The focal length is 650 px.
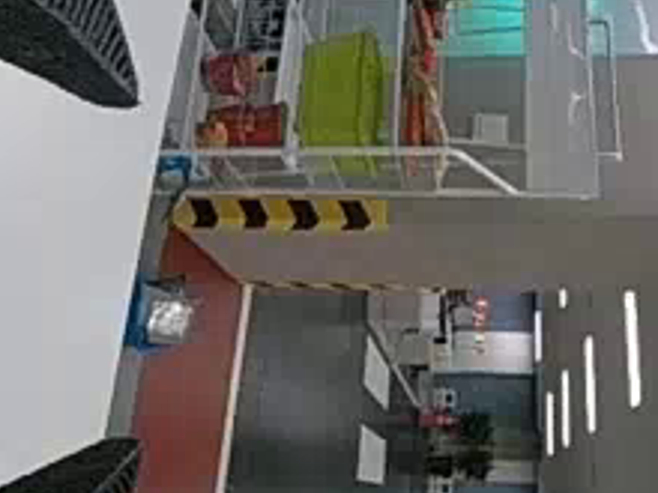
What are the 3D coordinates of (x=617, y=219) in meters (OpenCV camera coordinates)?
(0.986, -0.093, 2.125)

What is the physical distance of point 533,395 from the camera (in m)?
10.923

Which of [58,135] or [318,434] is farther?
[318,434]

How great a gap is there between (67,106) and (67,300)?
6.02 inches

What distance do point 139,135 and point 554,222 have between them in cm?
181.9

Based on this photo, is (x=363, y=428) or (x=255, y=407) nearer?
(x=255, y=407)

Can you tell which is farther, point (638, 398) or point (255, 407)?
point (638, 398)

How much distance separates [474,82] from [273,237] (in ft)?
3.188

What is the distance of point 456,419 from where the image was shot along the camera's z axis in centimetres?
1107.5

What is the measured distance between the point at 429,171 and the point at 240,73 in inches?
22.92

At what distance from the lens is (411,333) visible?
326.02 inches

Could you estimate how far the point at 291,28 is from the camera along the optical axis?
2.246 m

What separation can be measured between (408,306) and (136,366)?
5239 mm

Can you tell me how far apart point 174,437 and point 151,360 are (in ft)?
1.284

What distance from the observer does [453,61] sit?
98.08 inches

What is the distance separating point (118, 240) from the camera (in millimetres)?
610

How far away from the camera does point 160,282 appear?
7.469 ft

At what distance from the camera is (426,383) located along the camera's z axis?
1078.4 cm

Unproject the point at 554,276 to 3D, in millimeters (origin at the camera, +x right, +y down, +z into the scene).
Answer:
(967, 128, 2684)

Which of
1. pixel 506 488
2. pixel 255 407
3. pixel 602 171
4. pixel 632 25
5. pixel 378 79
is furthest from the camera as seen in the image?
pixel 506 488

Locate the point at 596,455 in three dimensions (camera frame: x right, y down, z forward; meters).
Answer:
(3.144, 2.460, 7.235)

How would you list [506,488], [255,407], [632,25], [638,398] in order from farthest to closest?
1. [506,488]
2. [638,398]
3. [255,407]
4. [632,25]

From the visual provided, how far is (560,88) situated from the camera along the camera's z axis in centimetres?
183.8
